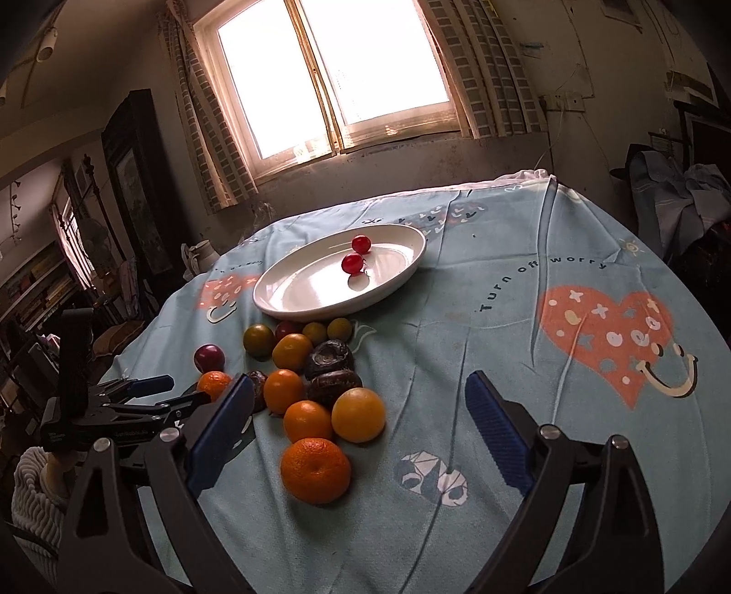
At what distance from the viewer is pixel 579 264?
245 millimetres

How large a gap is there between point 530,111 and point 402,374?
40.16 inches

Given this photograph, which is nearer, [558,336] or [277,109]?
[558,336]

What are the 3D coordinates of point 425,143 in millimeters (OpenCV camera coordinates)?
(262, -639, 1019)

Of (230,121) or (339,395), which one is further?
(230,121)

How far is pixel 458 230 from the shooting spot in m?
0.401

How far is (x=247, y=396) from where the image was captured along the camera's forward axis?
10.5cm

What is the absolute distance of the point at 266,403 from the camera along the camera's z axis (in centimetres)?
23.5

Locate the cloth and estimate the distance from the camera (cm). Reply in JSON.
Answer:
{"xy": [526, 357], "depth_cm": 18.7}

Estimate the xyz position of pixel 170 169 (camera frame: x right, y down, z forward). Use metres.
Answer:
(-1.216, -0.814, 1.340)

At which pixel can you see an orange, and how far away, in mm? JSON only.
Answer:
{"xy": [315, 471], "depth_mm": 142}

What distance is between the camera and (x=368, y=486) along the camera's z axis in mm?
149

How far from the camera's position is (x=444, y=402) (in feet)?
0.614

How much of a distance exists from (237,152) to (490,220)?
1.229 meters

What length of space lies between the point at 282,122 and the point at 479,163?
948 millimetres

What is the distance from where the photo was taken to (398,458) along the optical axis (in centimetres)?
16.2

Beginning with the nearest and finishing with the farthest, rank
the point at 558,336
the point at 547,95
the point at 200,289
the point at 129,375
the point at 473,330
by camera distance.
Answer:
1. the point at 558,336
2. the point at 473,330
3. the point at 129,375
4. the point at 200,289
5. the point at 547,95

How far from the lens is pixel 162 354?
1.201 feet

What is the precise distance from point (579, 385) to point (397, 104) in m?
1.198
